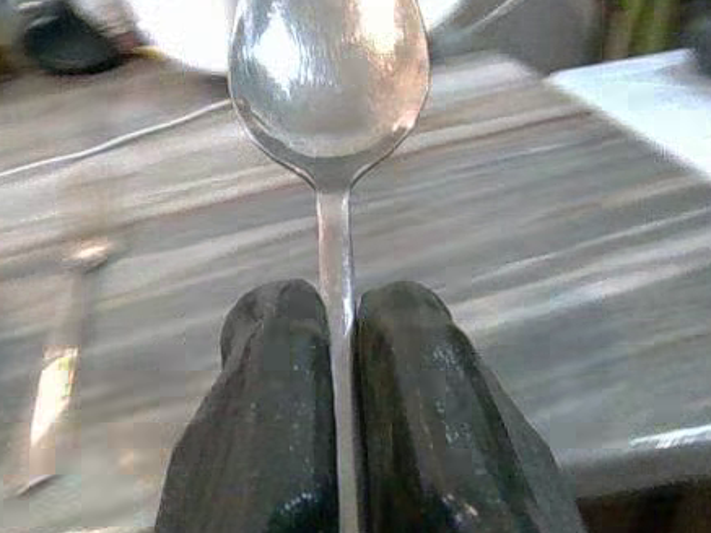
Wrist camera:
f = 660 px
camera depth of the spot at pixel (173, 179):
0.368 m
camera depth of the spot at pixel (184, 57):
0.486 m
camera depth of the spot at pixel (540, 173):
0.324 m
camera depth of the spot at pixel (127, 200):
0.350 m
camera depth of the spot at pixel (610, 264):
0.248 m
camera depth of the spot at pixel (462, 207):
0.302 m
